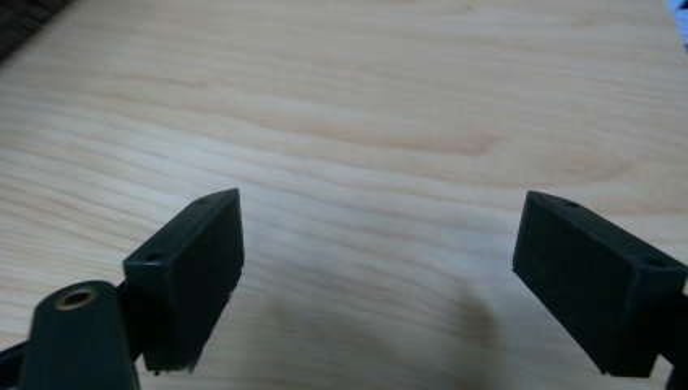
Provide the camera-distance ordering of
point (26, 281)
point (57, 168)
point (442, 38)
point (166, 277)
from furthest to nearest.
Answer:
point (442, 38)
point (57, 168)
point (26, 281)
point (166, 277)

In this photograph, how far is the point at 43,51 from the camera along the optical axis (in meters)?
0.18

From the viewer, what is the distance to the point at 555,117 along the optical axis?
0.506ft

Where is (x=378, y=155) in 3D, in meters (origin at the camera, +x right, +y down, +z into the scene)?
(0.015, -0.016, 0.145)

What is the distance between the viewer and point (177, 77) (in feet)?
0.56

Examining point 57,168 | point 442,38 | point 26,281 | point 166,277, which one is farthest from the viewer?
point 442,38

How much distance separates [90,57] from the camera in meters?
0.18

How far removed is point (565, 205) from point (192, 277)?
8.5 cm

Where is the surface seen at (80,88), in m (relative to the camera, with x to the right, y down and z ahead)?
(-0.125, -0.050, 0.166)

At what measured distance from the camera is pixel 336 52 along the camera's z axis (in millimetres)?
177

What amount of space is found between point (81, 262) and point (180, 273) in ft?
0.28

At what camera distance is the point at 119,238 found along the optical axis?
5.03 inches

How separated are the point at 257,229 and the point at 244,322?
0.03 meters

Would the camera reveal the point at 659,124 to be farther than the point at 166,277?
Yes

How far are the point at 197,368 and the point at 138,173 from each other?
79 millimetres

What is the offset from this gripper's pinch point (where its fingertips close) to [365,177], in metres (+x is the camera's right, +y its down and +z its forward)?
(0.000, -0.013, 0.028)

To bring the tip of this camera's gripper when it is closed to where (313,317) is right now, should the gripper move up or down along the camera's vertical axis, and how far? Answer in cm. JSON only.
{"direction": "down", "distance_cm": 3.4}

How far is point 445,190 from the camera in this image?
138mm

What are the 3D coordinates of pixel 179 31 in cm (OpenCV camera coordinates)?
(-8.8, -8.8, 18.9)

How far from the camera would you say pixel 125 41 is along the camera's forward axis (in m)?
0.18

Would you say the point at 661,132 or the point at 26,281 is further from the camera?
the point at 661,132

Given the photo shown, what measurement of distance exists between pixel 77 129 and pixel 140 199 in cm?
5.2

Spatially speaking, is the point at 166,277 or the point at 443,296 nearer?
the point at 166,277

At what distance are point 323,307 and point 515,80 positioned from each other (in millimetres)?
136

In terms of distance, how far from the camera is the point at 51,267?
12.1 cm

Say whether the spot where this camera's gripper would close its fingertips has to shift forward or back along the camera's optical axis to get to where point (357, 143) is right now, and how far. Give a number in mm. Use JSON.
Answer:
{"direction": "forward", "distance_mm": 36}

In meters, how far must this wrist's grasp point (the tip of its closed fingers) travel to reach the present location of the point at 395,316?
0.04
